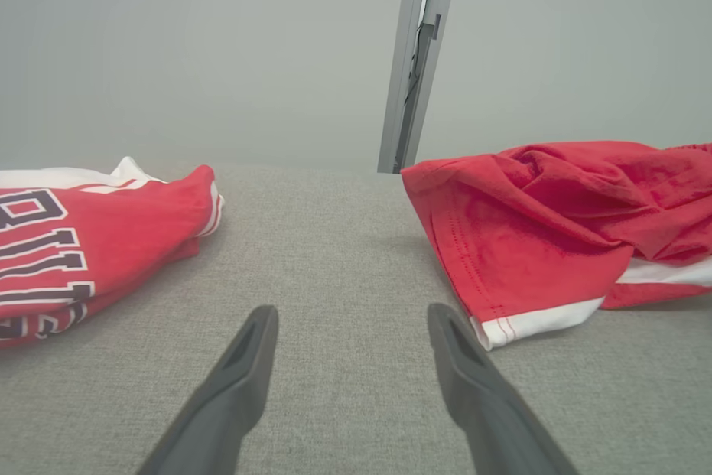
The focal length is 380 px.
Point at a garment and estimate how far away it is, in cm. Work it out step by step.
Position in the image: (575, 227)
Opposite edges: (583, 142), (626, 306)
Size in the image = √((626 − 583)² + (306 − 142)²) = 170 px
True size ≈ 11.4 cm
Depth = focal length × true size ÷ size in the image = 380 × 11.4 ÷ 170 = 25.5 cm
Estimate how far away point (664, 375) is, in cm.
21.3
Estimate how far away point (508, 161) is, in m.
0.241
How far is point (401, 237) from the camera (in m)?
0.299
